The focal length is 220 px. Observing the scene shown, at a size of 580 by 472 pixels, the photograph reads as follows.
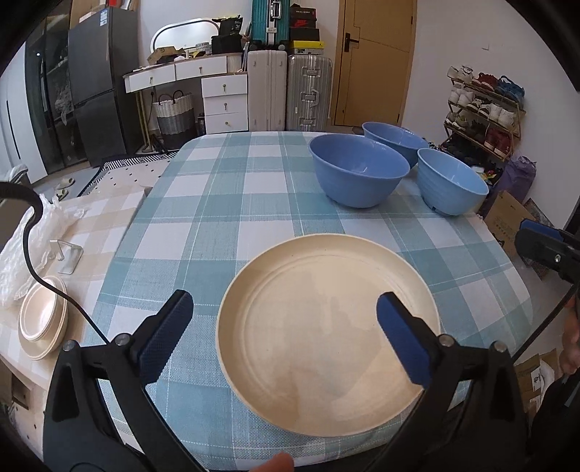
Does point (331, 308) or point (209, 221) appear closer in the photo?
point (331, 308)

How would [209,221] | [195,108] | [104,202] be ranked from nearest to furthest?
[209,221] < [104,202] < [195,108]

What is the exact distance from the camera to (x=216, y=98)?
1700 mm

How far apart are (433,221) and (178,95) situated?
237.5cm

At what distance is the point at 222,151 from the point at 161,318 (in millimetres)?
599

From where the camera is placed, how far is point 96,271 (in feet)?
1.25

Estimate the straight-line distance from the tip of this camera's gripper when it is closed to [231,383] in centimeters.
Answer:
11.0

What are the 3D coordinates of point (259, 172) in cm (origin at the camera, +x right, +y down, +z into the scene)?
(-6.0, -12.7, 51.3)

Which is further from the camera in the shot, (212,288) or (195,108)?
(195,108)

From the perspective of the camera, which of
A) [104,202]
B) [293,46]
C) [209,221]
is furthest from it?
[293,46]

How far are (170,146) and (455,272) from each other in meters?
2.35

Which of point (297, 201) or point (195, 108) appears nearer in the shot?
point (297, 201)

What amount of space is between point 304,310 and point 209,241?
0.615ft

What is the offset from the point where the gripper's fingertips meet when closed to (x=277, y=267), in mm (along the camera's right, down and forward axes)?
(-9, 18, 150)

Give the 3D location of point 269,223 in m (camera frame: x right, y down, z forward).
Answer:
(-0.027, -0.006, 0.380)

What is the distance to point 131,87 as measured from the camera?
140.8 cm

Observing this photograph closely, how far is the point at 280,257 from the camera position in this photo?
0.28m

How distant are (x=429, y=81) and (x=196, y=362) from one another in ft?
10.60

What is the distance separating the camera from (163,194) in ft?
1.44

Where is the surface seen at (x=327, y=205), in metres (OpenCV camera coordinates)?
(0.082, -0.040, 0.426)

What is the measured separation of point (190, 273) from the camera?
29.3 cm

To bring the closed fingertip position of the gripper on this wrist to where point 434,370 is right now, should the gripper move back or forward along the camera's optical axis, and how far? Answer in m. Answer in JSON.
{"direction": "back", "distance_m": 0.080}

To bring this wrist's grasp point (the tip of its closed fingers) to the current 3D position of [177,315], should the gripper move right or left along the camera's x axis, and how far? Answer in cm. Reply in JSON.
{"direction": "left", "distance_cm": 4.9}

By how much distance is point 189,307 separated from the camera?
0.326 feet

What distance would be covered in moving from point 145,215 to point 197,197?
0.387 feet

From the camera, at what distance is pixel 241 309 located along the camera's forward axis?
0.24 meters

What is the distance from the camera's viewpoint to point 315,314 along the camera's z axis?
24.5 cm
